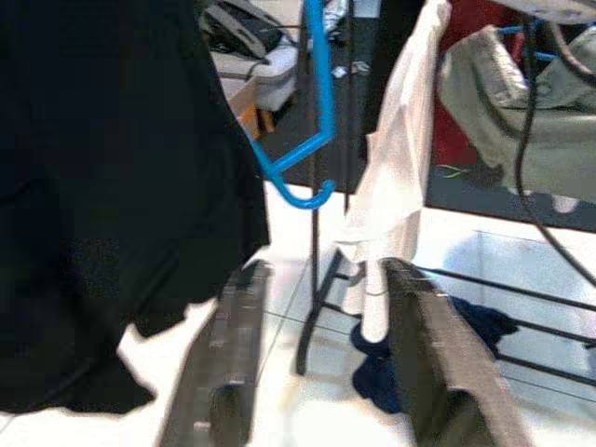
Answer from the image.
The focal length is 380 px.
A straight line from the point at (345,409) to the drying rack at (315,247) would be 35 cm long.
A straight line from the point at (229,288) to the point at (335,272) would be 81 cm long.
A straight line from the point at (556,319) to the point at (432,343) would be 92 cm long.
A straight line from the point at (301,334) to the point at (320,384) would be 11 cm long.
The camera sees the drying rack at (315,247) at a depth of 90 cm.
The picture puts the point at (345,409) at a depth of 75 cm.
